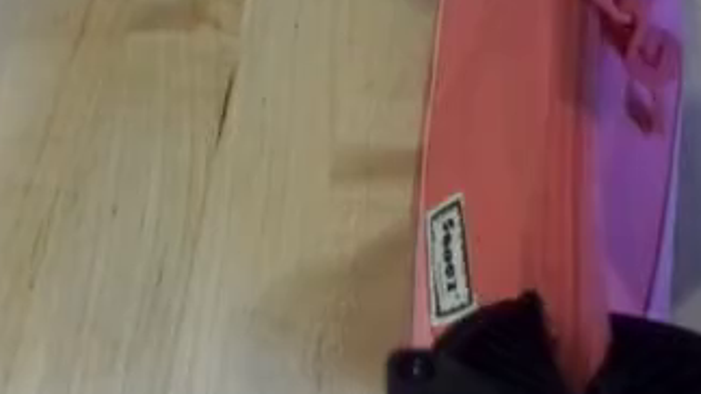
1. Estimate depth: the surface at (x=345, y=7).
About 32.8 cm
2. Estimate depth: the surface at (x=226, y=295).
About 28.0 cm
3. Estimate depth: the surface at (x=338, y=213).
About 29.0 cm
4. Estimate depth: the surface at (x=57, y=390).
About 27.1 cm
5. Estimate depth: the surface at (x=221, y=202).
About 29.6 cm
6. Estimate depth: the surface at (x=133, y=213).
About 29.7 cm
